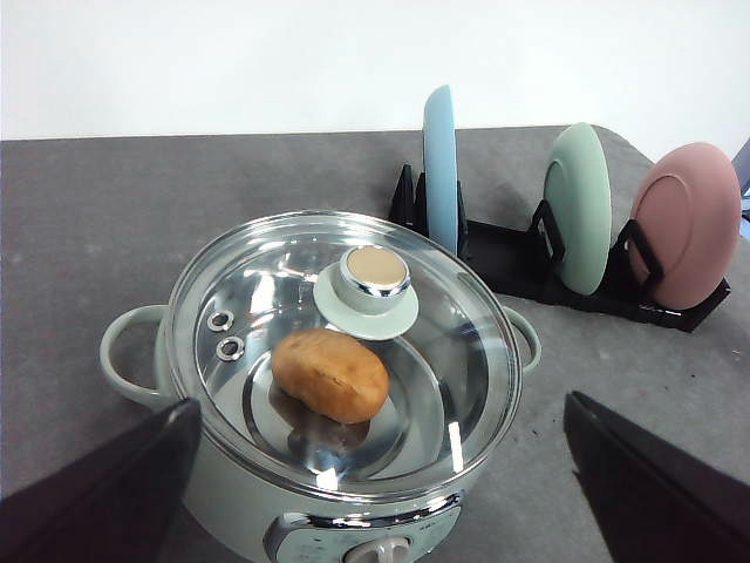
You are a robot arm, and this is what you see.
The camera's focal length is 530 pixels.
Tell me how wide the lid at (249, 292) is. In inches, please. 9.3 inches
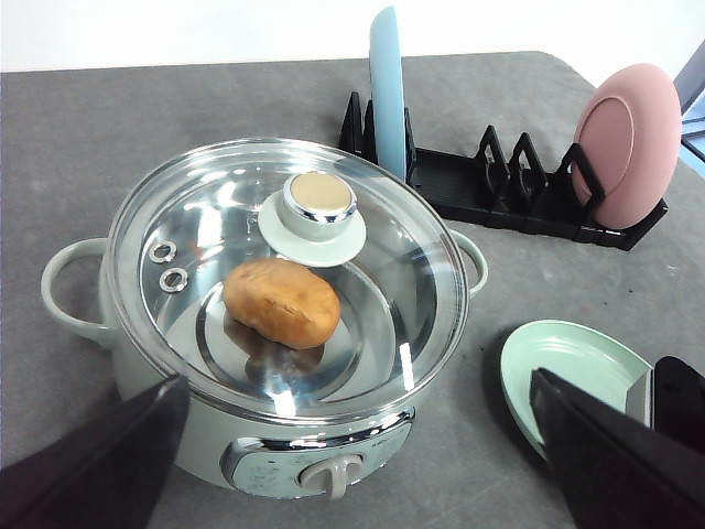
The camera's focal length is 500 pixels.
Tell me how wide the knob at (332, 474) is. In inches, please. 1.5 inches
